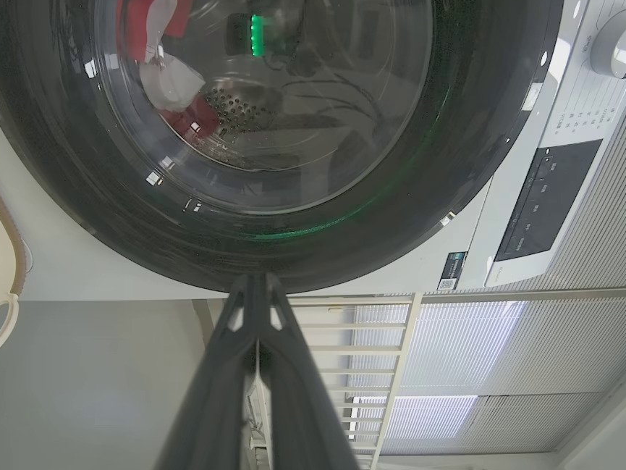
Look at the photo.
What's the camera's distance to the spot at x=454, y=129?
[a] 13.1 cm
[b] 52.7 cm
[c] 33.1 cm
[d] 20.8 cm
[c] 33.1 cm
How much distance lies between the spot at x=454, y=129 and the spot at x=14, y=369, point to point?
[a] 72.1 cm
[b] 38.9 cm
[a] 72.1 cm
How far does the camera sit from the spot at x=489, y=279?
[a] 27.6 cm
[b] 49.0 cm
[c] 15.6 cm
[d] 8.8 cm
[b] 49.0 cm
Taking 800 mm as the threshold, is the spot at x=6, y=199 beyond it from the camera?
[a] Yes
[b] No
[b] No
